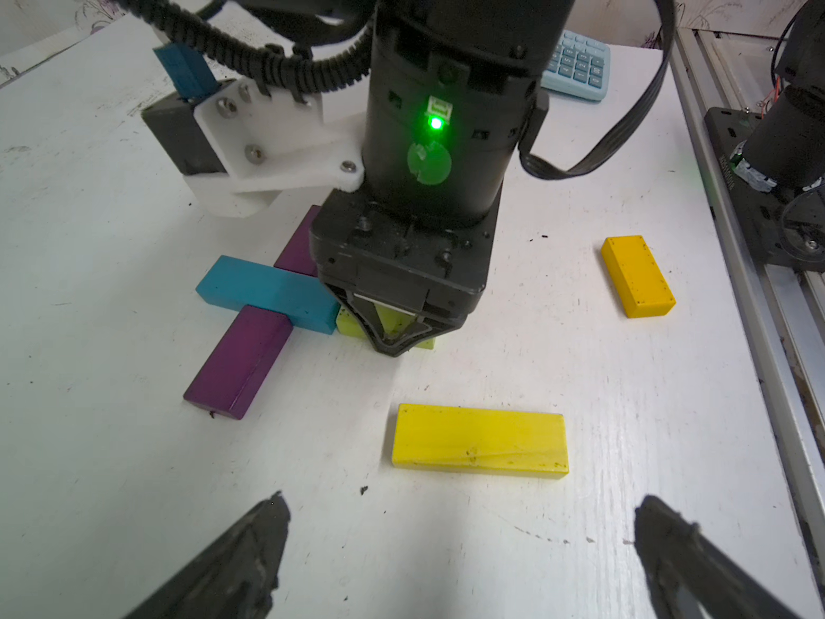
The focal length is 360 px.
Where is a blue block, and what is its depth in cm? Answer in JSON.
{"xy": [238, 284], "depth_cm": 22.9}
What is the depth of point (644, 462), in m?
0.196
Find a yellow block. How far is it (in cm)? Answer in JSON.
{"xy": [446, 438], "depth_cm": 18.6}
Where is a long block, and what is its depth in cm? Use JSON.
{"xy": [224, 388], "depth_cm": 19.4}
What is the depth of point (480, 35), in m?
0.093
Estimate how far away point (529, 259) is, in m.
0.270
